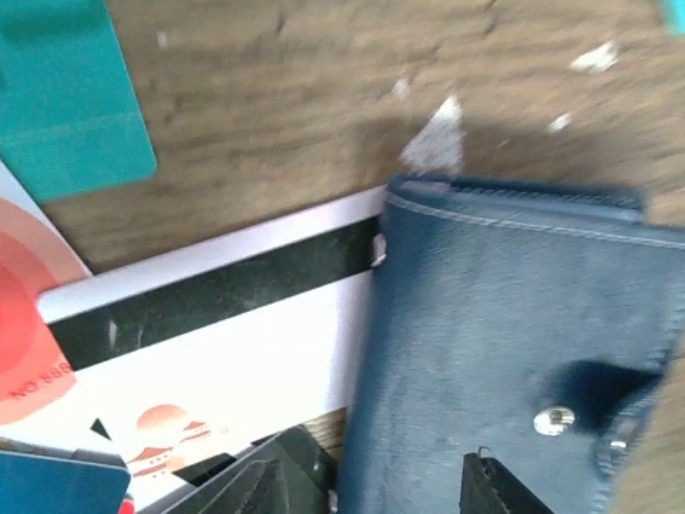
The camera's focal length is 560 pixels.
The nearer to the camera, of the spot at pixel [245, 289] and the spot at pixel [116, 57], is the spot at pixel [116, 57].
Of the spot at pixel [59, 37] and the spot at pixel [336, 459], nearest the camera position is the spot at pixel [59, 37].
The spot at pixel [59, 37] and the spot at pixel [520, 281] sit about four inches from each other.
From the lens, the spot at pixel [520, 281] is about five inches away.
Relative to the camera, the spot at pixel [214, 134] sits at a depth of four inches.
